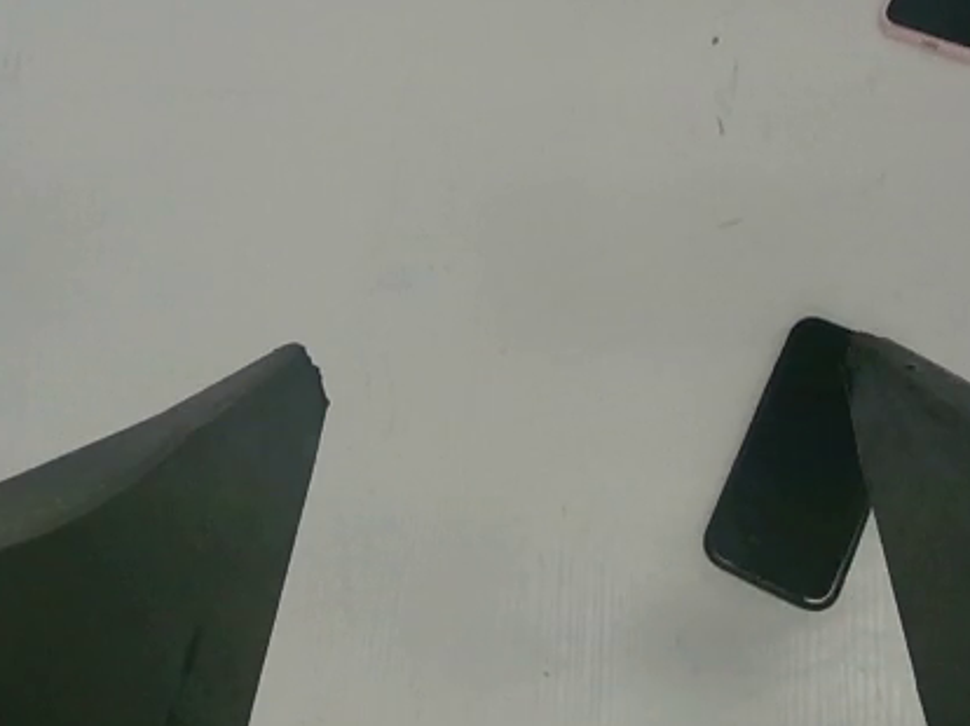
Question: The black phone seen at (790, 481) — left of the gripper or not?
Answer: no

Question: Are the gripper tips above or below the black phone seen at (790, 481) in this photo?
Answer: above

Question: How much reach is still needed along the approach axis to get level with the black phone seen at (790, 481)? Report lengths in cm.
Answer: 13.7 centimetres

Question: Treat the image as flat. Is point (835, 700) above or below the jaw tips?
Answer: below

